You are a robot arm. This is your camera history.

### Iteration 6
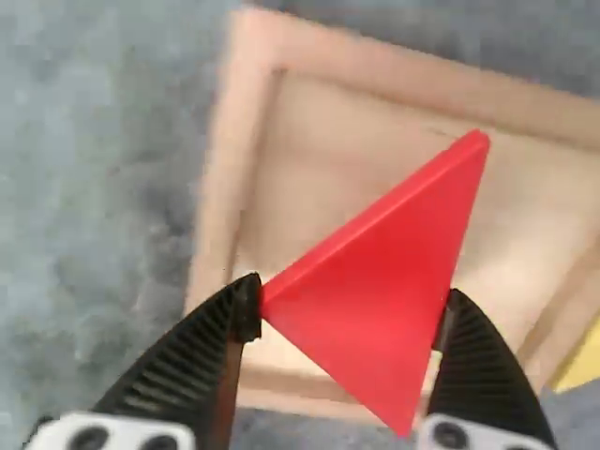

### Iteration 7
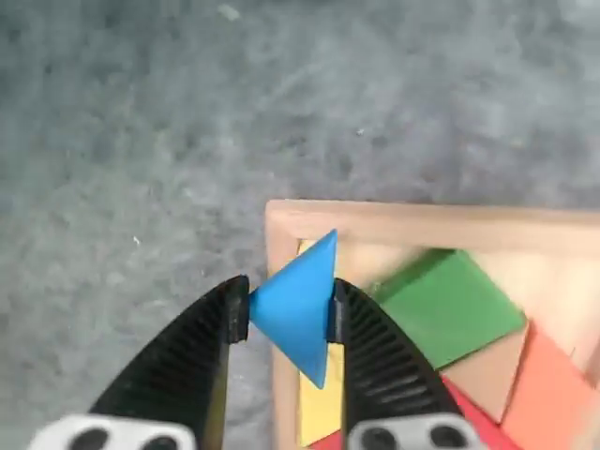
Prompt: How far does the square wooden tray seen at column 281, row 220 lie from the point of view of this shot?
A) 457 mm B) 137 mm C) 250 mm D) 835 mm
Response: B)


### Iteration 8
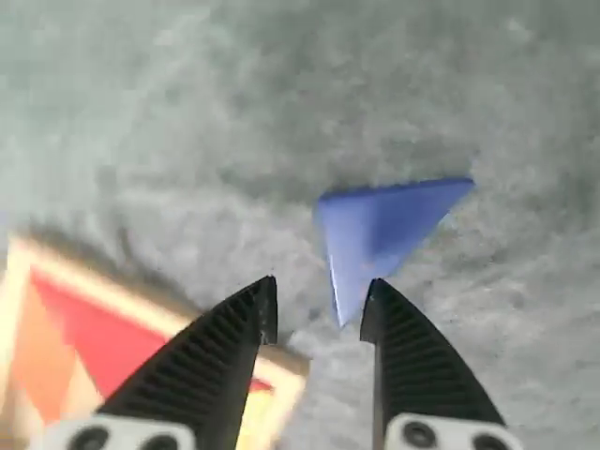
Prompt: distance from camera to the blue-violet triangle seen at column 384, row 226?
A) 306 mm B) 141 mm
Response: B)

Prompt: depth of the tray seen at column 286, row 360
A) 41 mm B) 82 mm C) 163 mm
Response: C)

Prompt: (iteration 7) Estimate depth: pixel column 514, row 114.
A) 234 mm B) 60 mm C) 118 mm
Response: C)

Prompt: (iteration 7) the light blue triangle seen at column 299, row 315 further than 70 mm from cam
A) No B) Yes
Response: B)

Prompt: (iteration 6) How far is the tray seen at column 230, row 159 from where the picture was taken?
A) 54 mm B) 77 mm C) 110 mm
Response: C)

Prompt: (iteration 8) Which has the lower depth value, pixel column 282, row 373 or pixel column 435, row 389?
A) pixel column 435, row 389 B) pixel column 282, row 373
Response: A)

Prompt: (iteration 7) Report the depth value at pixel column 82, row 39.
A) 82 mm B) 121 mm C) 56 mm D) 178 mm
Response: B)

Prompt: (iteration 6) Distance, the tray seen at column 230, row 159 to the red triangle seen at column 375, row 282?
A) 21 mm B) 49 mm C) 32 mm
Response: B)

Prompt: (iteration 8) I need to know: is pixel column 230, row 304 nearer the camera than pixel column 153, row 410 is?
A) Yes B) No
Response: B)

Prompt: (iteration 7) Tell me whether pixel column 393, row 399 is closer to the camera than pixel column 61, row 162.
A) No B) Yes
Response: B)

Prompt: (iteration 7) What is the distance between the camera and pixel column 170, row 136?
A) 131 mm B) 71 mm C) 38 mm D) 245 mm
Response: A)

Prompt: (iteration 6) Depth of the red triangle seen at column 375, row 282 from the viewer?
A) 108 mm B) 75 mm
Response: A)

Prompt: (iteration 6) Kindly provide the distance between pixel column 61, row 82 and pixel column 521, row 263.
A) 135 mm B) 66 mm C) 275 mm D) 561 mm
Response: A)

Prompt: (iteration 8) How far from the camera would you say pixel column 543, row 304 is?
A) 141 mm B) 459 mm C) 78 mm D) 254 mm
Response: A)

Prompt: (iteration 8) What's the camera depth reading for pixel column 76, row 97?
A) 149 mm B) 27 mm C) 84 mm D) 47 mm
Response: A)

